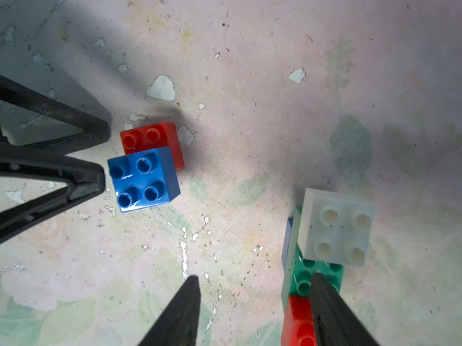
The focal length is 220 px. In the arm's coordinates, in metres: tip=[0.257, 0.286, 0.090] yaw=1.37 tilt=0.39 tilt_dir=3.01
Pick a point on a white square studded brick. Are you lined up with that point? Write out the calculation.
White square studded brick: at (336, 217)
Where the gripper would land: (253, 219)
Offset right in the image ≈ 0.041 m
Offset up in the image ≈ 0.023 m
Image right, in the arm's axes = (cos(yaw), sin(yaw)) = (cos(1.37), sin(1.37)) = (0.199, 0.980)
Image up, in the arm's axes = (-sin(yaw), cos(yaw)) = (-0.980, 0.199)
Move = offset right · image right + offset up · image up = 0.041 · (0.199, 0.980) + 0.023 · (-0.980, 0.199) = (-0.014, 0.045) m
Target = tip + move = (0.257, 0.286) + (-0.014, 0.045) = (0.243, 0.331) m
Length of the move = √((-0.014)² + 0.045²) = 0.047 m
Lined up (within 0.02 m)? 0.047 ≥ 0.02, so no
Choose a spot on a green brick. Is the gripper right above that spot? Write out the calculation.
Green brick: at (300, 269)
Where the gripper would land: (253, 219)
Offset right in the image ≈ 0.029 m
Offset up in the image ≈ -0.016 m
Image right, in the arm's axes = (cos(yaw), sin(yaw)) = (cos(1.37), sin(1.37)) = (0.199, 0.980)
Image up, in the arm's axes = (-sin(yaw), cos(yaw)) = (-0.980, 0.199)
Move = offset right · image right + offset up · image up = 0.029 · (0.199, 0.980) + (-0.016) · (-0.980, 0.199) = (0.021, 0.025) m
Target = tip + move = (0.257, 0.286) + (0.021, 0.025) = (0.278, 0.311) m
Length of the move = √(0.021² + 0.025²) = 0.033 m
Lined up (within 0.02 m)? 0.033 ≥ 0.02, so no
